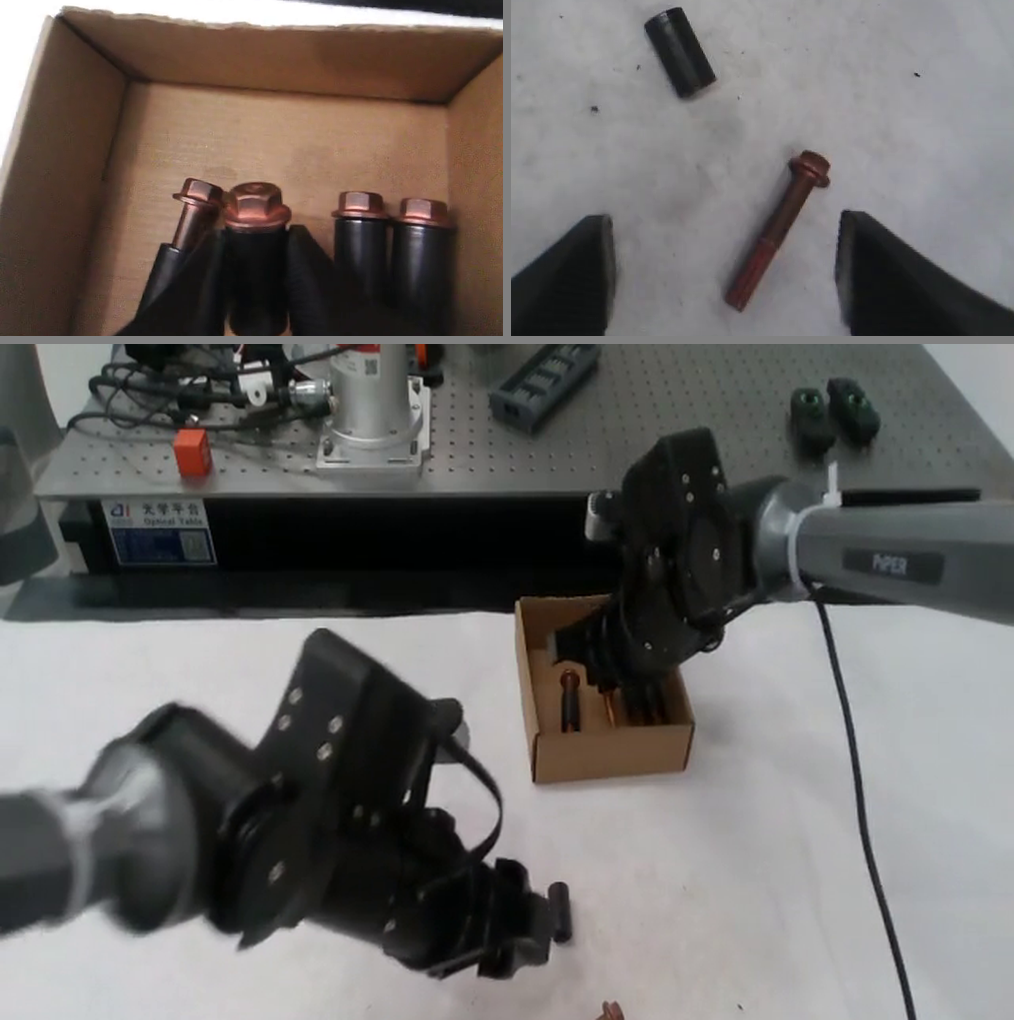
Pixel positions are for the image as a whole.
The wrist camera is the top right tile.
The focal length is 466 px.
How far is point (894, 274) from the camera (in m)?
0.087
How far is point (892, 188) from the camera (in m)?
0.247
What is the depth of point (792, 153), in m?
0.220
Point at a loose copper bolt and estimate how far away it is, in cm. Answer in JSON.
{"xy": [780, 228], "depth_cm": 20.1}
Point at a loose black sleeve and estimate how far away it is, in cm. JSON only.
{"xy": [680, 52], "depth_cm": 18.9}
